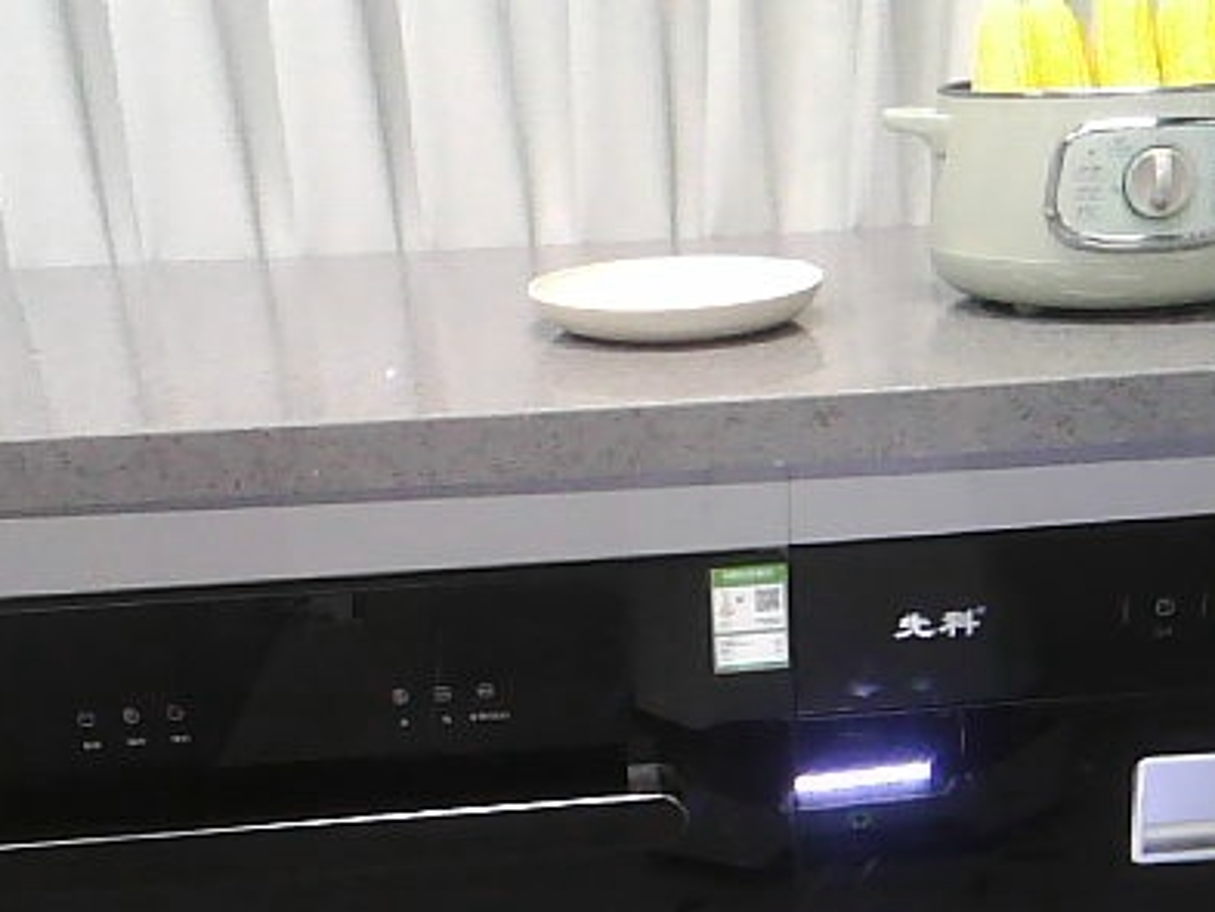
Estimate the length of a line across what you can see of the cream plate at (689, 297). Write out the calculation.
Actual size: about 17.5 cm
Edges: (540, 306), (817, 290)
Apparent size = sqrt((817 - 540)^2 + (306 - 290)^2) = 277 px
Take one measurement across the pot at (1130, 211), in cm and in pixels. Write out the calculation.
Actual size: about 12.4 cm
Edges: (1124, 91), (1135, 307)
Apparent size = sqrt((1135 - 1124)^2 + (307 - 91)^2) = 216 px
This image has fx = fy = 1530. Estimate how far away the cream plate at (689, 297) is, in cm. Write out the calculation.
Depth = focal length * actual size / apparent size = 1530 * 17.5 / 277 = 96.7 cm
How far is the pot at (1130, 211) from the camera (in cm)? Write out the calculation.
Depth = focal length * actual size / apparent size = 1530 * 12.4 / 216 = 87.8 cm
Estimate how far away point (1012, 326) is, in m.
0.96
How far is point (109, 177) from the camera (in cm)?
136.3
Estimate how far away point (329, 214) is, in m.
1.38
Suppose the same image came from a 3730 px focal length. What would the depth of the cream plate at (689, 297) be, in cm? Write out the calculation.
Depth = focal length * actual size / apparent size = 3730 * 17.5 / 277 = 235.6 cm
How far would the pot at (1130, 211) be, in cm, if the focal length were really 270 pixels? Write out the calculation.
Depth = focal length * actual size / apparent size = 270 * 12.4 / 216 = 15.5 cm
